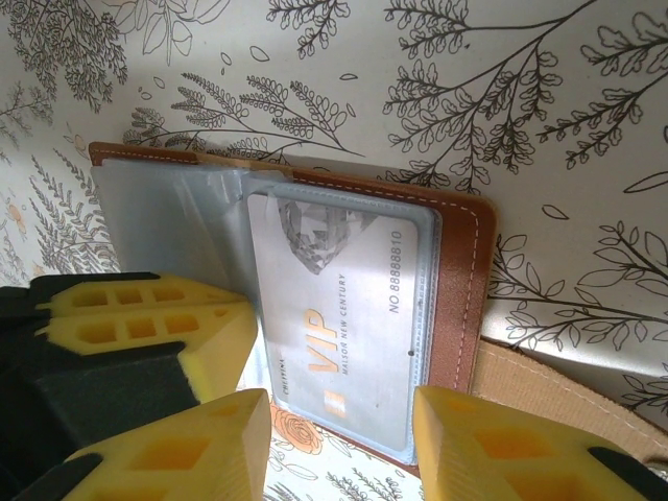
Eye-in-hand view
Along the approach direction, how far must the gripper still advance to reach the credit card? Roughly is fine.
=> 3 cm ahead.
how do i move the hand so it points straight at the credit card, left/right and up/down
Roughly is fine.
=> The move is 0 cm to the right and 1 cm up.
